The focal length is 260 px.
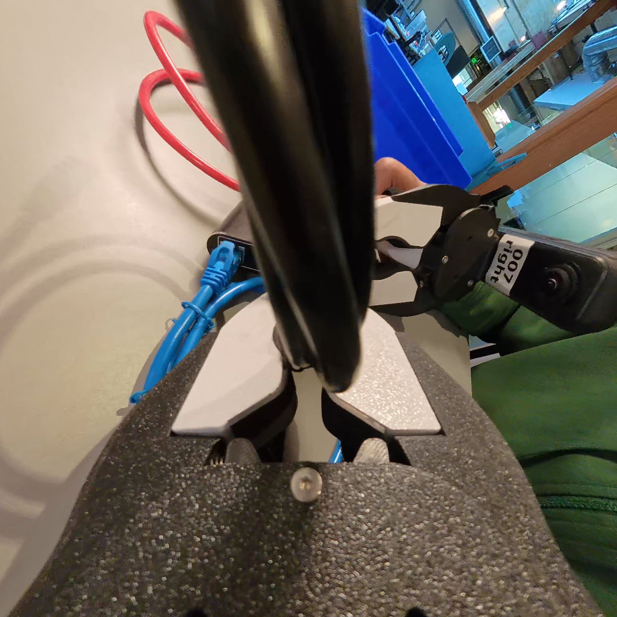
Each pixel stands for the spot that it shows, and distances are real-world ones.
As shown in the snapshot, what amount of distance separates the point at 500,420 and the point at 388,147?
0.421 m

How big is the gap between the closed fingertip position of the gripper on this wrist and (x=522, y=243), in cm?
15.4

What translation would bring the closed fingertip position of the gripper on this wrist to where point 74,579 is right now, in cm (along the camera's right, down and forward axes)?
(-3.5, 5.1, -10.5)

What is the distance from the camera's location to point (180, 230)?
0.511 feet

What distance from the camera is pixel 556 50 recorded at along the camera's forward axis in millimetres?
3946

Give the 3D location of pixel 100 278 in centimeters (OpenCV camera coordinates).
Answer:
(-9.6, -1.4, 12.0)

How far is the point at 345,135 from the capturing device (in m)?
0.039

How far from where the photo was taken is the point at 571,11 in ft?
12.666

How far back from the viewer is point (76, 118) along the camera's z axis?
0.463 feet

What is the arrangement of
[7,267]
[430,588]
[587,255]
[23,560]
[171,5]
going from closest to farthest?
[430,588] < [23,560] < [7,267] < [587,255] < [171,5]

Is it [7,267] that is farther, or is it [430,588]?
[7,267]

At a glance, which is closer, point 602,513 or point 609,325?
point 609,325

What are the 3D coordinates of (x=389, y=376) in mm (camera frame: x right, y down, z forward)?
(24, 20, 77)

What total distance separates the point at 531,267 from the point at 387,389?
0.162 meters

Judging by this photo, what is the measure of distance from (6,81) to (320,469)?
21.9cm

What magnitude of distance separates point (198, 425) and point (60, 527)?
73 mm

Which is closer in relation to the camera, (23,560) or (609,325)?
(23,560)

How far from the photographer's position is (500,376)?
33.6 cm

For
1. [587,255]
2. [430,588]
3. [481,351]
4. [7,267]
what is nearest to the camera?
[430,588]

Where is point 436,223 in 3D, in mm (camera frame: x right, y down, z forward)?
(86, -57, 174)

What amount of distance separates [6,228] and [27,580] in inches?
4.86

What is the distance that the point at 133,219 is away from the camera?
0.460 feet

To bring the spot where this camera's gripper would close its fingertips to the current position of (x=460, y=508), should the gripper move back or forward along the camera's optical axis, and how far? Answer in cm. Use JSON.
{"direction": "back", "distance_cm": 9.7}

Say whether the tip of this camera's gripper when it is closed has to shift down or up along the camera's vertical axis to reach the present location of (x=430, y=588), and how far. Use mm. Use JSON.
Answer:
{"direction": "down", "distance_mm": 51}

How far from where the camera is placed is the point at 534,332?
35.0cm

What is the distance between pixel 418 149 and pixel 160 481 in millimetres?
500

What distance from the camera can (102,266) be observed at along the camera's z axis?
0.122m
